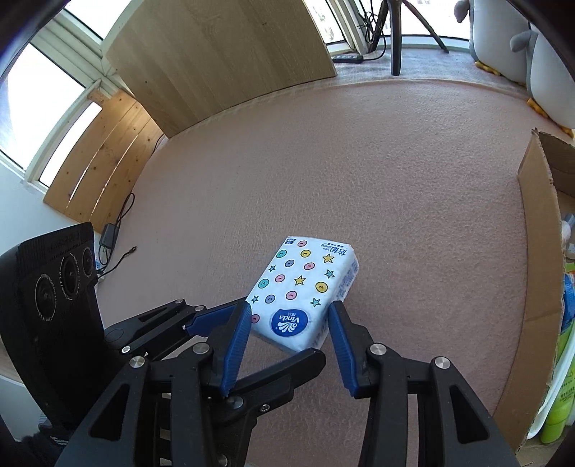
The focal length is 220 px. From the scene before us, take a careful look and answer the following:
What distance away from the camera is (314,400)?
15.4 cm

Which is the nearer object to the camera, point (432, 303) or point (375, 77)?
point (432, 303)

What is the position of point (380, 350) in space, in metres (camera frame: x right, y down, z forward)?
(0.037, 0.041, 0.078)

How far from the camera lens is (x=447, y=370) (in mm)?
60

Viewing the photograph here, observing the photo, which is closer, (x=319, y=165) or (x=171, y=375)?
(x=171, y=375)

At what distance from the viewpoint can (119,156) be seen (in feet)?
1.688

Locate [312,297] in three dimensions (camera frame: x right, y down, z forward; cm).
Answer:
(1.3, 2.7, 12.2)

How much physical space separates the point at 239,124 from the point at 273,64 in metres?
0.146

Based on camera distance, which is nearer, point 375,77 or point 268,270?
point 268,270

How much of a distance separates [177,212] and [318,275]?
0.321 meters

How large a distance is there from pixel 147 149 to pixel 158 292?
578 mm

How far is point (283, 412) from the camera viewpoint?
0.160 m

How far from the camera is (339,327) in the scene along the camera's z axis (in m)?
0.099

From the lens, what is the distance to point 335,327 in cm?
10.5

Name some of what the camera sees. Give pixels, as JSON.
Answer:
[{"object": "lime-green container", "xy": [559, 406]}]

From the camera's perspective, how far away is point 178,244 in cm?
31.6

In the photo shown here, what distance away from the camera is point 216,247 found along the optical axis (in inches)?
10.66

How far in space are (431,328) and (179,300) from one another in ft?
0.651
